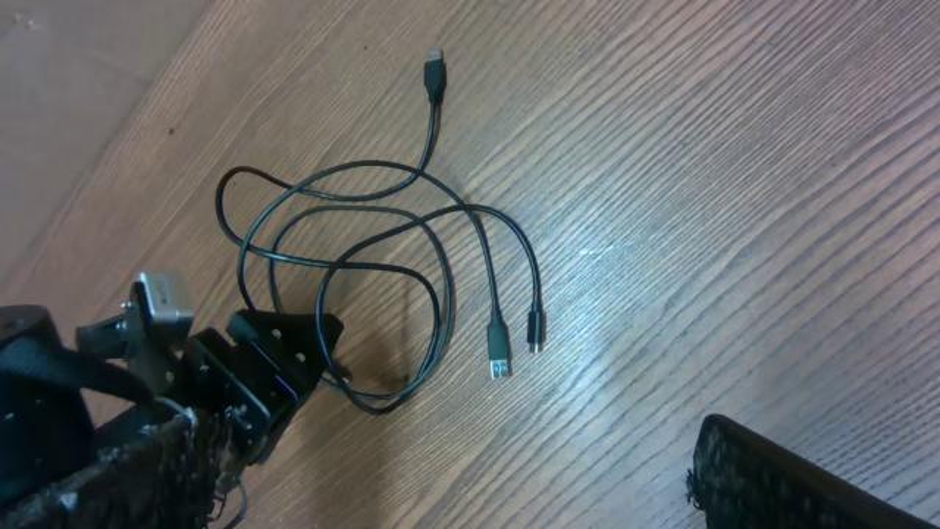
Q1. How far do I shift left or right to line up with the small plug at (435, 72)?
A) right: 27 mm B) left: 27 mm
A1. B) left: 27 mm

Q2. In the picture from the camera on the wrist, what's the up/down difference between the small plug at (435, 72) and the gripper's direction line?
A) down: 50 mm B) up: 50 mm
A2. B) up: 50 mm

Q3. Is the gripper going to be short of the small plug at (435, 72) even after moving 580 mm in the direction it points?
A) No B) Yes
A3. A) No

